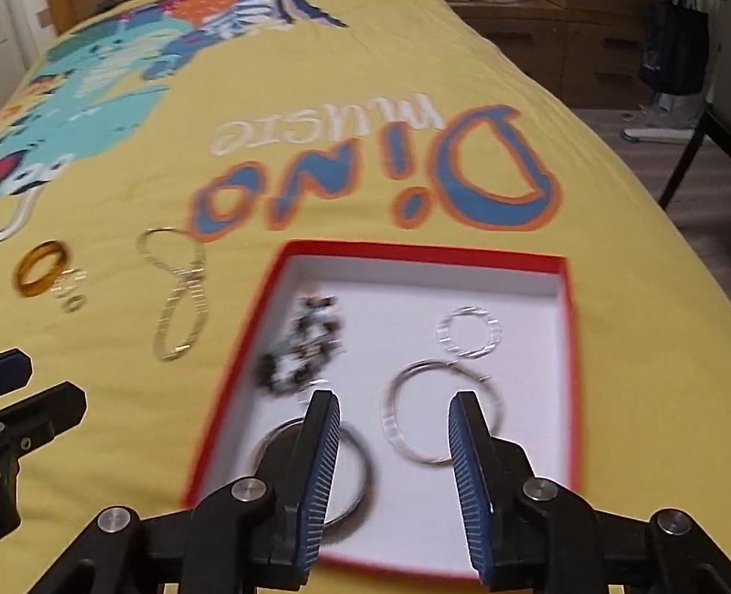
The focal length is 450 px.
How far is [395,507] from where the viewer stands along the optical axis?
234mm

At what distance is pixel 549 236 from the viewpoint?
1.158ft

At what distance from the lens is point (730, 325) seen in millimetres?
283

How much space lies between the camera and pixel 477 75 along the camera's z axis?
60.7cm

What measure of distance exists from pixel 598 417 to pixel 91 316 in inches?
16.04

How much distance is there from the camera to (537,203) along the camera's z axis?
382 mm

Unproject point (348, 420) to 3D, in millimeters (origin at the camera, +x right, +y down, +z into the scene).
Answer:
(-11, 76, 273)

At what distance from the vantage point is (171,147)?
0.537 meters

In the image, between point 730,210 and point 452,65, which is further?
point 730,210

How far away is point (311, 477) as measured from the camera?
0.084 m

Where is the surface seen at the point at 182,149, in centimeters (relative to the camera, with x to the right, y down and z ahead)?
(-23.8, -18.7, 52.7)

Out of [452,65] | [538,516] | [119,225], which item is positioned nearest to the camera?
[538,516]

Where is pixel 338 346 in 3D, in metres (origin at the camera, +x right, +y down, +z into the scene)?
(-0.019, 0.034, 0.309)

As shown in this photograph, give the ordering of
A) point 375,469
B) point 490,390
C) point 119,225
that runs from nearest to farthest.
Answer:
point 375,469 → point 490,390 → point 119,225

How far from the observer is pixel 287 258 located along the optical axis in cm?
33.5

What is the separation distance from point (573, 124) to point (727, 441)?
1.450 feet

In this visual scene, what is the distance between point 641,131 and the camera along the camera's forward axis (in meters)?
1.401

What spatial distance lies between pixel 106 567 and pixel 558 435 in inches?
9.85

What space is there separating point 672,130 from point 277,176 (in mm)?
1677

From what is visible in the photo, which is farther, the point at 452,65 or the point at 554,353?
the point at 452,65

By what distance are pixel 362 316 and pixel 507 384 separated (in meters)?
0.113

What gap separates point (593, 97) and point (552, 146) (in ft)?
4.621
